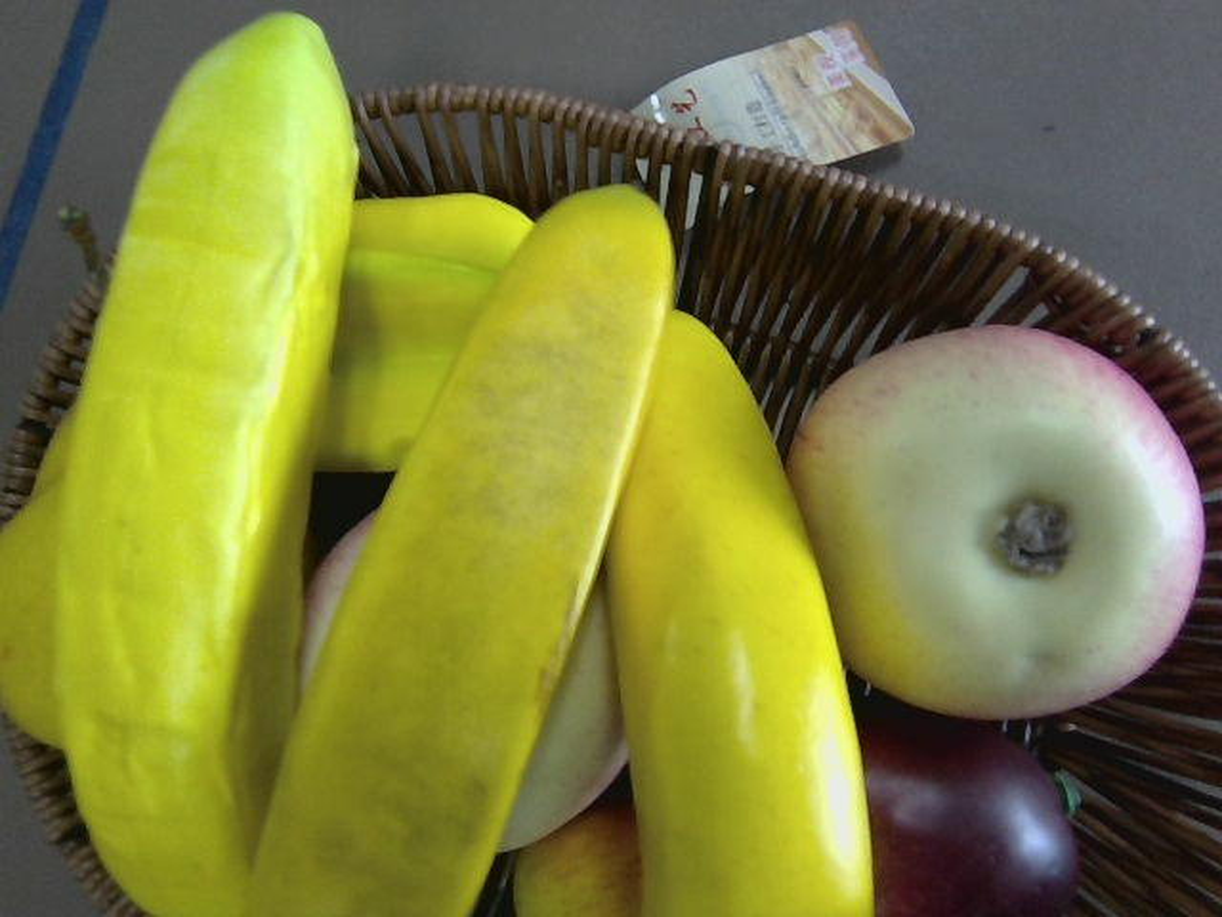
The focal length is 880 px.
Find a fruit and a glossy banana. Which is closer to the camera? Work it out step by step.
Fruit: at (999, 495), depth ≈ 15.8 cm
Glossy banana: at (472, 577), depth ≈ 13.6 cm
Depths: 13.6 < 15.8
Closer: glossy banana
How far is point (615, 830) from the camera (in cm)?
17.2
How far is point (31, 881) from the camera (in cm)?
25.9
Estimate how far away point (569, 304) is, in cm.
15.3
